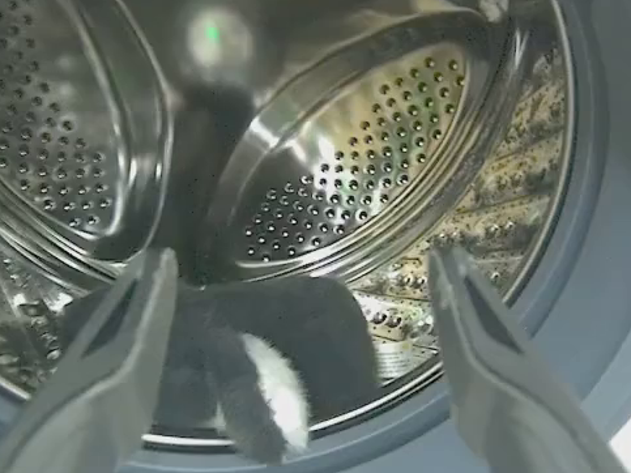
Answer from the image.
How far apart are the spot at column 214, row 447 and the black-and-white plush toy at column 267, row 366 in real space, point to point? (in mm) Roughly is fine. Number only.

51

Please report the distance between the lens and the black-and-white plush toy at column 267, row 366. (in mm) Roughly is fine. Number only.

361

am i right that the spot at column 375, row 457 is further from camera than the spot at column 312, row 102

No.

Depth estimate for the spot at column 412, row 194, please. (in mm) Roughly is fine. Number only.

616

How far away does the spot at column 214, row 447 sit from the point where this was shot? (in mm) Roughly is fine. Number only.

347

Is it more than 1400 millimetres from the camera to the spot at column 246, row 148?

No.

How far away does the spot at column 297, row 34 sit from the point where this was shot? (in mm) Roughly is fine. Number only.

540

